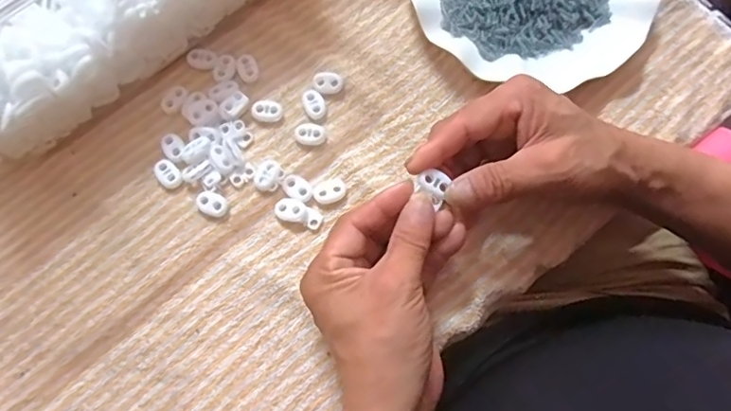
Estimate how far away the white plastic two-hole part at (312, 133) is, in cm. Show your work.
Opposite edges: (294, 134), (326, 134)
Real size ≈ 2.3 cm
Size in pixels = 326 − 294 = 32 px
Focal length ≈ 530 px
Distance = focal length × real size ÷ size in pixels = 530 × 2.3 ÷ 32 = 38.1 cm
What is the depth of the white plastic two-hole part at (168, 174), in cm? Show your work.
Opposite edges: (157, 162), (178, 187)
Real size ≈ 2.3 cm
Size in pixels = √((178 − 157)² + (187 − 162)²) = 33 px
Distance = focal length × real size ÷ size in pixels = 530 × 2.3 ÷ 33 = 36.9 cm
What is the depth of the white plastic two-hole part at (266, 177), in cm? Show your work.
Opposite edges: (268, 159), (268, 192)
Real size ≈ 2.3 cm
Size in pixels = 192 − 159 = 33 px
Distance = focal length × real size ÷ size in pixels = 530 × 2.3 ÷ 33 = 36.9 cm
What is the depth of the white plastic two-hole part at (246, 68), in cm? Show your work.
Opposite edges: (247, 54), (247, 83)
Real size ≈ 2.2 cm
Size in pixels = 83 − 54 = 29 px
Distance = focal length × real size ÷ size in pixels = 530 × 2.2 ÷ 29 = 40.2 cm
